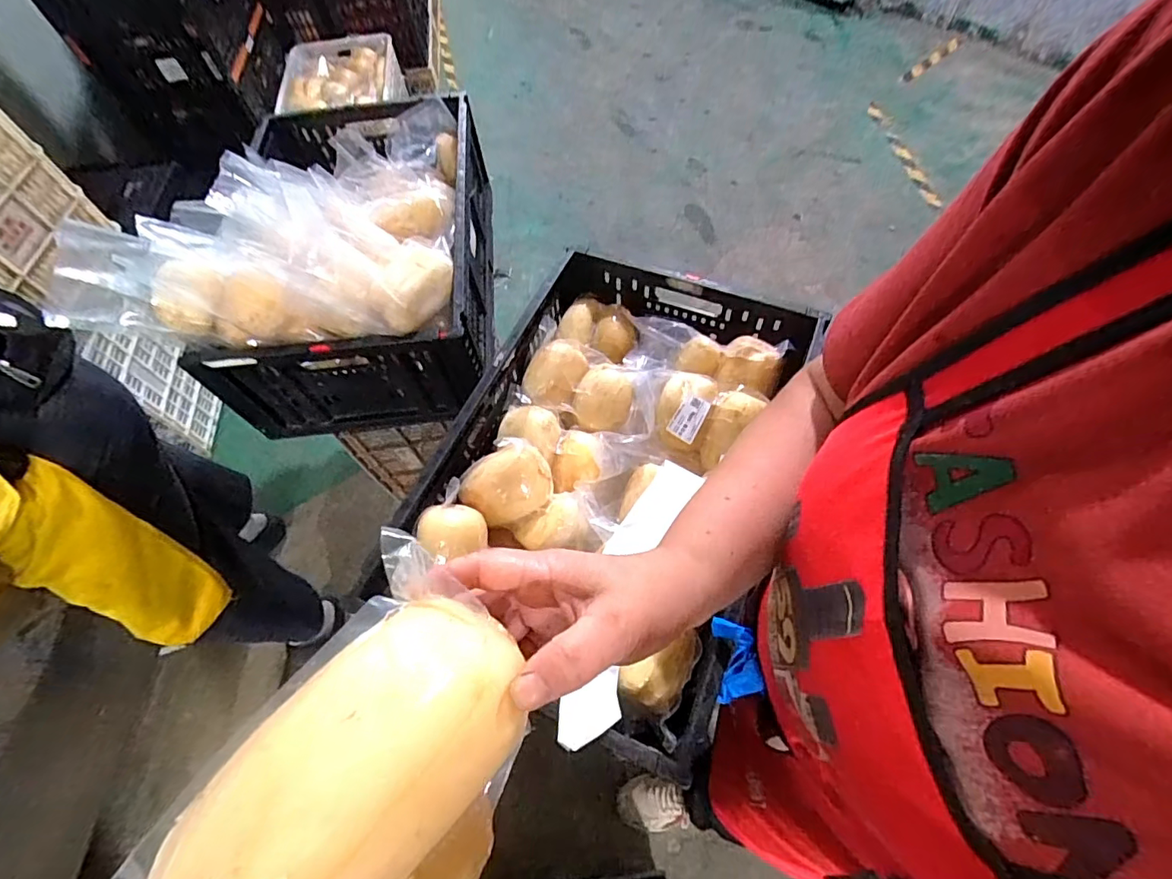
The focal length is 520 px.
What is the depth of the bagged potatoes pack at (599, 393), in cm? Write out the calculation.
Opposite edges: (524, 374), (653, 417)
Real span ≈ 19.7 cm
Span in the image = √((653 − 524)² + (417 − 374)²) = 136 px
Distance from the camera = focal length × real span / span in the image = 520 × 19.7 / 136 = 75.3 cm
